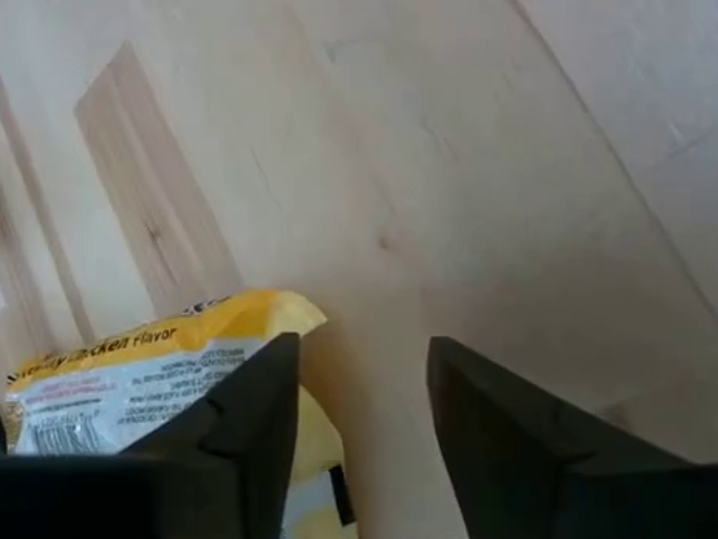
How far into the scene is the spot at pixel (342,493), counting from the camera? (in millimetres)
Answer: 129 millimetres
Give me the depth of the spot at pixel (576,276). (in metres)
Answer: 0.103 metres
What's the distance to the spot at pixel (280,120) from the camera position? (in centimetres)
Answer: 13.2 centimetres
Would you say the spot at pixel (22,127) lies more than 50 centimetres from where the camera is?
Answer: No
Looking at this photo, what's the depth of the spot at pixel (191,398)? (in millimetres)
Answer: 113 millimetres
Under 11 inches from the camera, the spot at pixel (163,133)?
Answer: Yes
